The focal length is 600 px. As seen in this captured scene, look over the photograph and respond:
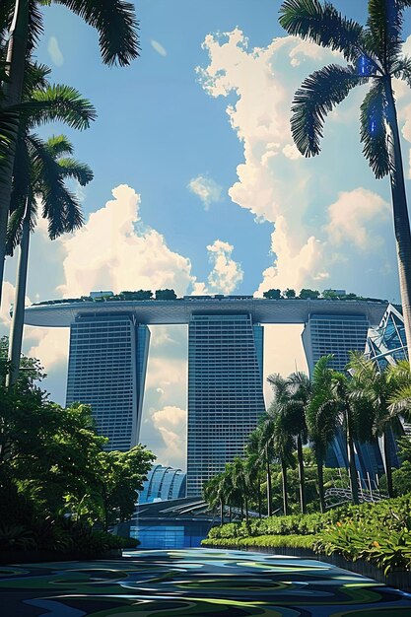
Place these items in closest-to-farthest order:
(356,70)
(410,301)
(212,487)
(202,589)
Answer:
(202,589) → (410,301) → (356,70) → (212,487)

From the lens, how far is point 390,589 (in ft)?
35.4

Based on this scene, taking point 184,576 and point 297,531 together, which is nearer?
point 184,576

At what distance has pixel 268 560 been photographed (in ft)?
79.3

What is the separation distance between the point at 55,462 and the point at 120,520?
1209 inches

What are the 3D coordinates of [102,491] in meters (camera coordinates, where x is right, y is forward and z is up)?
(-6.40, 37.34, -11.42)

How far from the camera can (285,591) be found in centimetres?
1046

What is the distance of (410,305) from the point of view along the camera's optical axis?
13.9 m

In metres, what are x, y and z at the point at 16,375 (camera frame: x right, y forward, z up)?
(-6.96, 21.97, -2.45)

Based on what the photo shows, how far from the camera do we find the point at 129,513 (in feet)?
150

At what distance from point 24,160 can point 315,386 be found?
2363 cm

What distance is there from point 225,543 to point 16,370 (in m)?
38.2

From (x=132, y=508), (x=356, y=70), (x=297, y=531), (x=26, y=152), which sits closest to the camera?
(x=356, y=70)

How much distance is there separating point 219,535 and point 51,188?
170 feet

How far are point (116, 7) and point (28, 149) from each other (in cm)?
769

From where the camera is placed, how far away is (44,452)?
1847cm

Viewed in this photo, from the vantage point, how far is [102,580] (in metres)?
12.8

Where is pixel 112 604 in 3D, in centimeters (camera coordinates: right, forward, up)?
(-132, 848, -420)

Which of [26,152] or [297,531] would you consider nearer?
[26,152]

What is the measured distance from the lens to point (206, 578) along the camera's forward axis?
13539 mm

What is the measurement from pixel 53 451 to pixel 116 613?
37.9 feet

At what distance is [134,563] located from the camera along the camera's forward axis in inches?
809

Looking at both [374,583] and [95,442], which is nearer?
[374,583]
